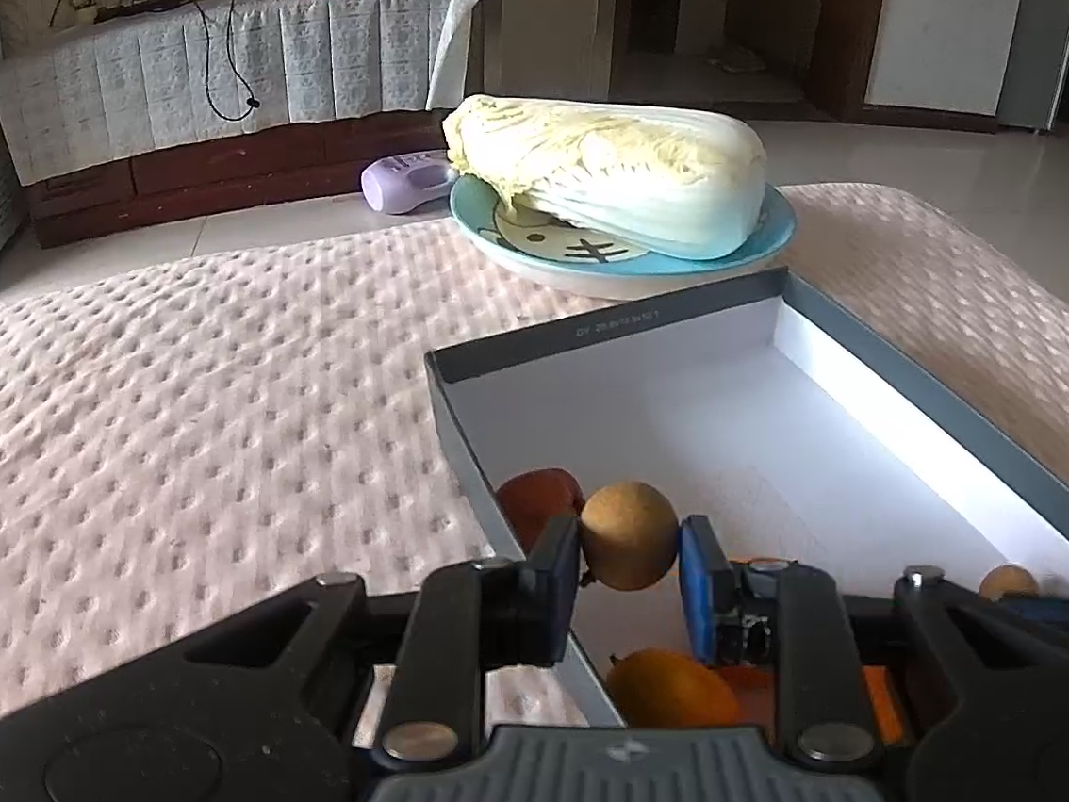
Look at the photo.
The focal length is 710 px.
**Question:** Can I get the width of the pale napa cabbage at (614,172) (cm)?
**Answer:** 7.5 cm.

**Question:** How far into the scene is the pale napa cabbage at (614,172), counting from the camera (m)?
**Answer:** 0.372 m.

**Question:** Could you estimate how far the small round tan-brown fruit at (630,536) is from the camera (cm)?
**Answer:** 14.5 cm.

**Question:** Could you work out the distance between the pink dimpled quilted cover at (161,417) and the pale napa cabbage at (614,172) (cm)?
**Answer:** 26.3 cm.

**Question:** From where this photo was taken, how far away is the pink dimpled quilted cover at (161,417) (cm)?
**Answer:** 26.8 cm.

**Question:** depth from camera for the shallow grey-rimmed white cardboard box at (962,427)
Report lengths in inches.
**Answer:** 9.9 in.

